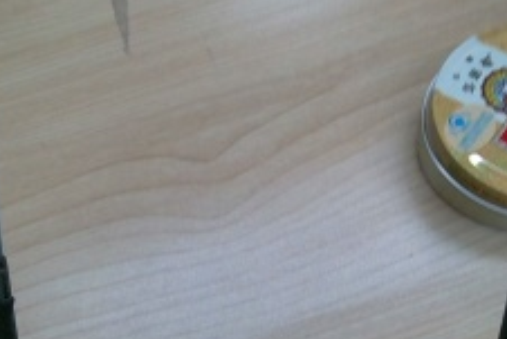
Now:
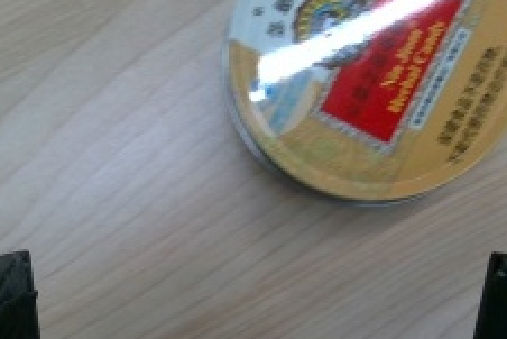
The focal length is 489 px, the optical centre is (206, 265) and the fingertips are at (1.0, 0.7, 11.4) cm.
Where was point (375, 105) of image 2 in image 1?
out of view
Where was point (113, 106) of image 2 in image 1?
[324, 140]
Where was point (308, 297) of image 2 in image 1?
[468, 299]
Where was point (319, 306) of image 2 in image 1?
[478, 308]
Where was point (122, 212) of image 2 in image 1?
[317, 212]
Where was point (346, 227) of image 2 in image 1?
[506, 248]
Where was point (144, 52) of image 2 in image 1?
[355, 109]
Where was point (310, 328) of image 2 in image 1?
[468, 326]
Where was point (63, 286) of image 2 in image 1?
[259, 259]
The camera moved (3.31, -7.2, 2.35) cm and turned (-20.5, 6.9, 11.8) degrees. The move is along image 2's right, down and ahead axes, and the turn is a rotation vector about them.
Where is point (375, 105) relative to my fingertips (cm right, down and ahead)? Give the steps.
Same point in image 1: out of view, so can't triangulate
Estimated depth: about 11.0 cm
Right of the camera = (x - centre x) * depth / focal length = (375 - 206) * 11.0 / 489 = 3.8 cm
Down from the camera = (y - centre y) * depth / focal length = (105 - 265) * 11.0 / 489 = -3.6 cm
Offset = (right, down, depth) - fingertips = (3.8, -3.6, 11.0) - (1.0, 0.7, 11.4) = (2.8, -4.3, -0.4) cm
Would closing now pinch that exact spot? no
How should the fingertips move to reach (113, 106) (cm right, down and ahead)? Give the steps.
Same point in image 1: (324, 140)
Lens distortion: small
With the camera's turn undone = (324, 140) rotated by (20.5, -6.9, -11.8) degrees = (226, -90)
Shift in y = -90 - 106 = -196 px
Pixels from centre = -90 - 265 = -355 px
Depth = (focal length * move down - pixels from centre * move ahead) / shift = (489 * (-7.2) - (-355) * 2.35) / (-196) = (-3520.8 - (-834.25)) / (-196) = -2686.55 / (-196) = 13.7 cm
Right of the camera = (x - centre x) * depth / focal length = (113 - 206) * 13.7 / 489 = -2.6 cm
Down from the camera = (y - centre y) * depth / focal length = (106 - 265) * 13.7 / 489 = -4.5 cm
Offset = (right, down, depth) - fingertips = (-2.6, -4.5, 13.7) - (1.0, 0.7, 11.4) = (-3.6, -5.2, 2.3) cm
Would closing now pinch that exact spot? no
